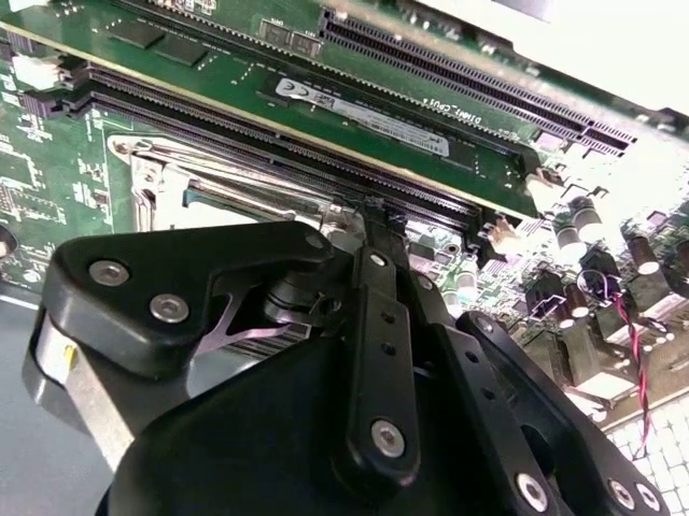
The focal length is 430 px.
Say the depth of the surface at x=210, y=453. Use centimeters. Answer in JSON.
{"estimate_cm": 5.6}

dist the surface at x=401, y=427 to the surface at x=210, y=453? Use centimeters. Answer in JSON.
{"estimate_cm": 2.8}

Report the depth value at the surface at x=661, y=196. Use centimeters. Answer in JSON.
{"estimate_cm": 13.4}

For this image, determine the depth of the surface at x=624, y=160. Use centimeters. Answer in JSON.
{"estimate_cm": 12.7}

